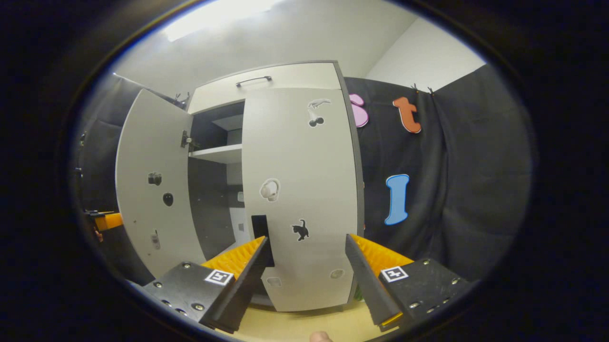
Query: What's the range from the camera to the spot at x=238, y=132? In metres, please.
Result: I'd say 0.617 m.
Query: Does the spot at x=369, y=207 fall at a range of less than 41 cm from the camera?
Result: no
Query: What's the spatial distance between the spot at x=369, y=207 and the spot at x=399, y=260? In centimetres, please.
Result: ~70.3 cm
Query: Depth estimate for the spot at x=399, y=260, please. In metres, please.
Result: Estimated at 0.080 m.
